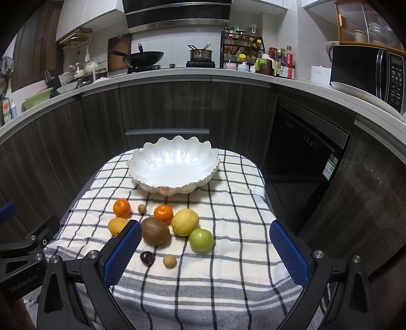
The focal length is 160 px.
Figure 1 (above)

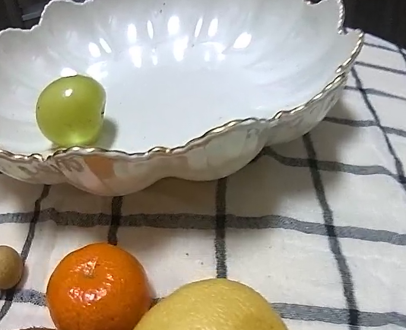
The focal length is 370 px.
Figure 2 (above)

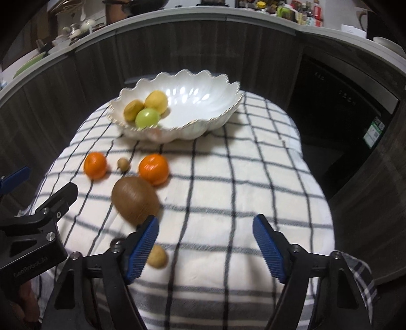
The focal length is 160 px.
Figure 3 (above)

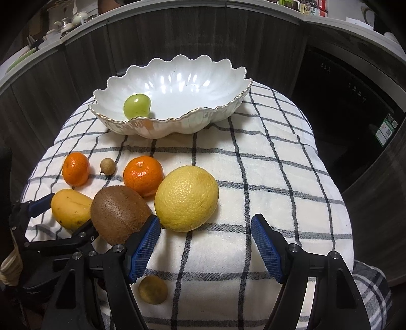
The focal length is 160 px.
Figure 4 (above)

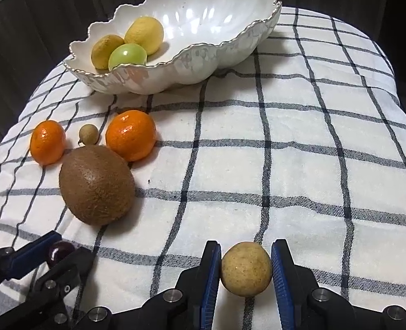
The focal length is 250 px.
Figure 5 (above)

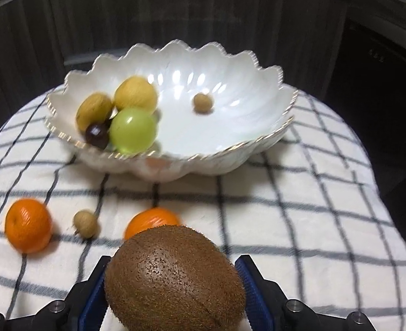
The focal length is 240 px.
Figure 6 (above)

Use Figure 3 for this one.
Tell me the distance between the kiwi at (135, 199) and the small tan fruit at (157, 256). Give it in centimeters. 6.6 cm
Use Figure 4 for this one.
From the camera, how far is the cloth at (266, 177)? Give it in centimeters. 18.9 cm
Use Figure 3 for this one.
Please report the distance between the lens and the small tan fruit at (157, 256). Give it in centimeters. 14.3 cm
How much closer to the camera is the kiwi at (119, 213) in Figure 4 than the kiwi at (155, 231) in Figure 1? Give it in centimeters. 16.6 cm
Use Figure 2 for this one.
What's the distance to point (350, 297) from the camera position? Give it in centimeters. 15.7 cm
